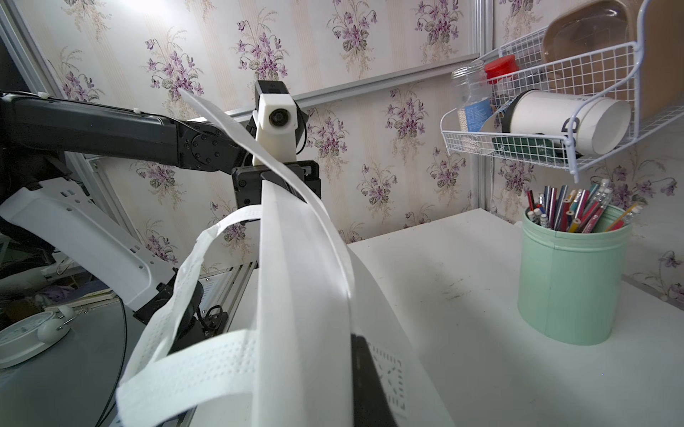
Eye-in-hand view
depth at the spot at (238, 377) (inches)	3.4
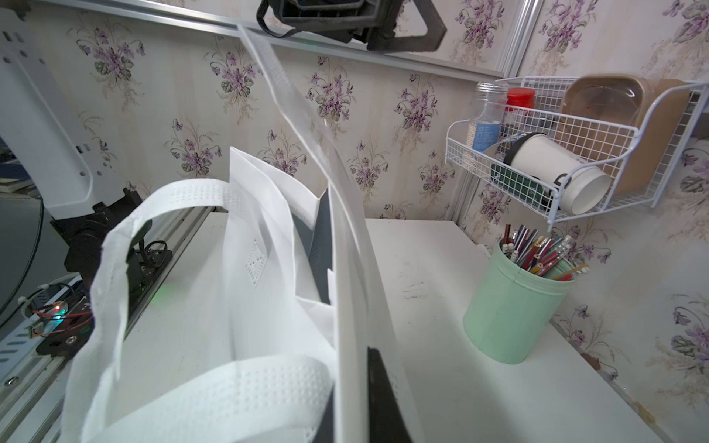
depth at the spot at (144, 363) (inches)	12.5
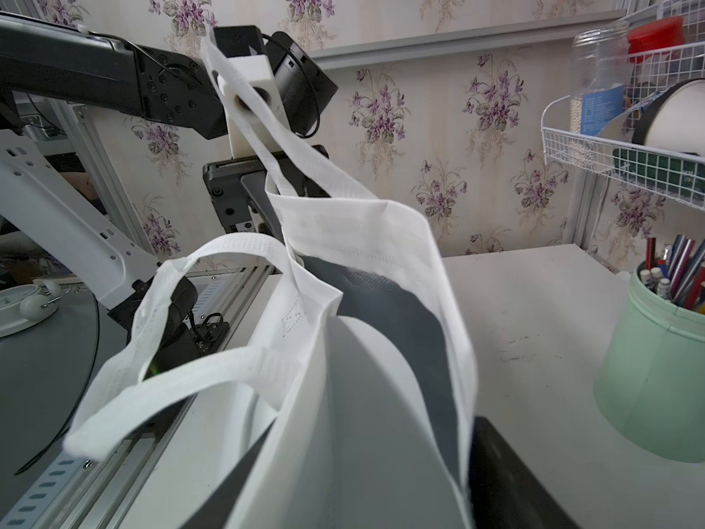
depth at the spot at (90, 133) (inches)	25.5
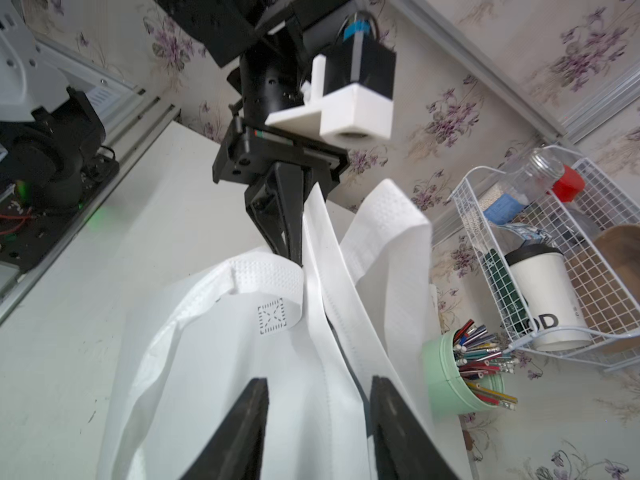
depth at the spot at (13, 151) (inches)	10.3
